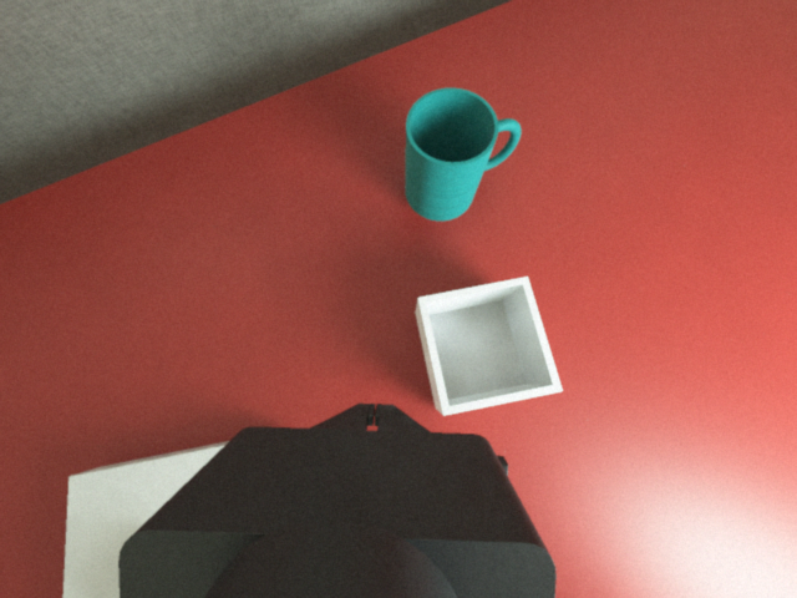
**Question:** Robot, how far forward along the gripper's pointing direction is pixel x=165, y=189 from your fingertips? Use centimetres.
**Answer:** 21.6 centimetres.

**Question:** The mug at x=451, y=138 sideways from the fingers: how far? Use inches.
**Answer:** 2.6 inches to the right.

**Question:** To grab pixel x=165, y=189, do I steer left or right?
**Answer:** Left.

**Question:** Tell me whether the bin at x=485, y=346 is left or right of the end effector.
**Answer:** Right.

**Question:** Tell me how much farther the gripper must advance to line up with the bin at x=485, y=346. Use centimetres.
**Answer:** 15.6 centimetres.

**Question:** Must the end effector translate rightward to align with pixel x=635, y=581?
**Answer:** Yes.

